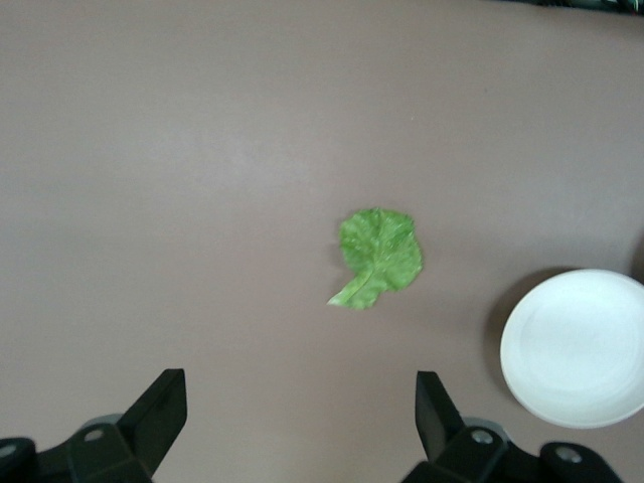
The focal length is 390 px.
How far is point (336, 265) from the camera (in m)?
0.59
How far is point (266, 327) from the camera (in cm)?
60.8
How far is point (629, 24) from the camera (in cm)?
51.4
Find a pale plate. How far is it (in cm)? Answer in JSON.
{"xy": [579, 347], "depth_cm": 55.6}
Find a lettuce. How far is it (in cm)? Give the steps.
Location: (379, 255)
Endpoints: (372, 304), (385, 210)
Apparent span = sqrt((385 - 372)^2 + (304 - 210)^2) = 95 px
Actual span: about 14.2 cm
Distance = focal length * actual span / apparent span = 390 * 14.2 / 95 = 58.3 cm
